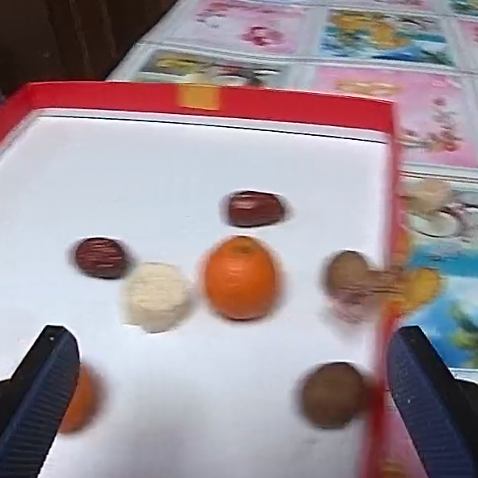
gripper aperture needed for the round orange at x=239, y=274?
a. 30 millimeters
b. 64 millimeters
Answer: a.
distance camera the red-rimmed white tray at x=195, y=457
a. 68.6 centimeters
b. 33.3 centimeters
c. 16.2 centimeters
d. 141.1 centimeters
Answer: c.
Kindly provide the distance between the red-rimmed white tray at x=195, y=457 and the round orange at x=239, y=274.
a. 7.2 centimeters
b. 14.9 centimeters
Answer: a.
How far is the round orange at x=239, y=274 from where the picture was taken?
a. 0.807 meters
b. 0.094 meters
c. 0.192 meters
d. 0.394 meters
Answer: c.
